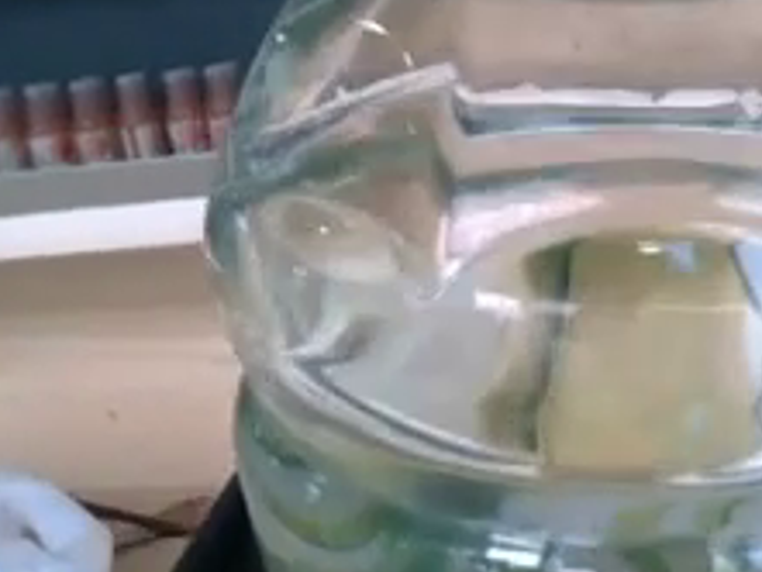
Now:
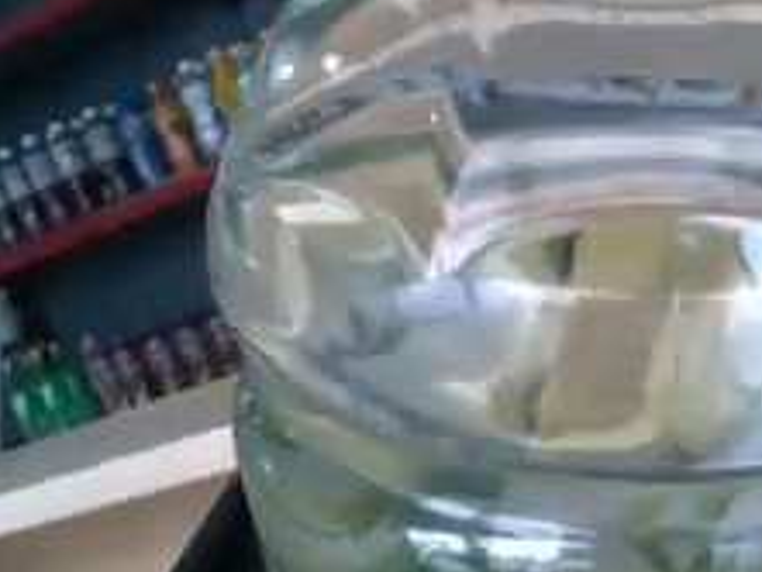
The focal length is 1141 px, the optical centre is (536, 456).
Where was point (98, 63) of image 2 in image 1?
out of view
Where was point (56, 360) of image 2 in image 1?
out of view
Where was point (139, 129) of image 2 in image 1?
out of view
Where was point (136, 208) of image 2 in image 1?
out of view
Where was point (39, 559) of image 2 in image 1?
out of view
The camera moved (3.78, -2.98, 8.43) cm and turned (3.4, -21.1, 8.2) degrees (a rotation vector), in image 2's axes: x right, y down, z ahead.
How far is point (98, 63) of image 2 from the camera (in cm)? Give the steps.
In image 1: out of view, so can't triangulate
Depth ~ 196.4 cm
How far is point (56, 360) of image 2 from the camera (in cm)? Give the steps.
In image 1: out of view, so can't triangulate
Depth ~ 201.4 cm
